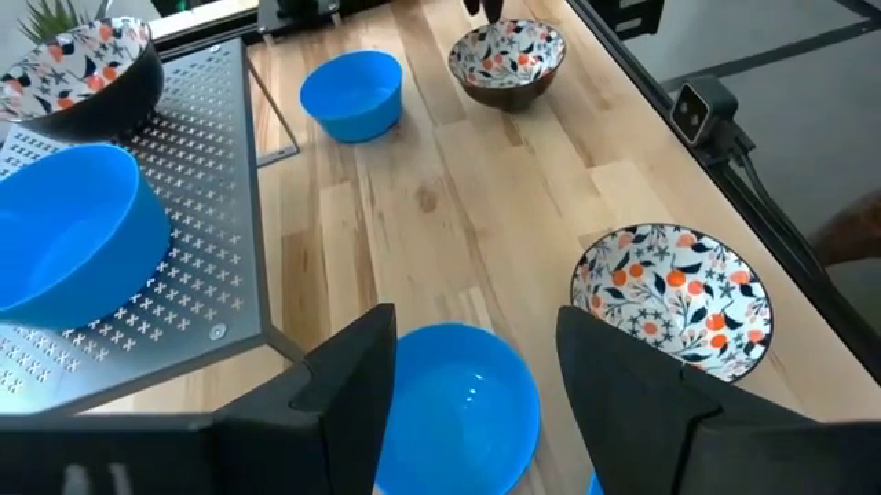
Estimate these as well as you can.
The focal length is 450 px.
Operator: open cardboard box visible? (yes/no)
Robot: No
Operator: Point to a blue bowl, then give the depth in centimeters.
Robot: (461,399), 33 centimeters
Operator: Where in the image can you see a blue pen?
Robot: Not in the image
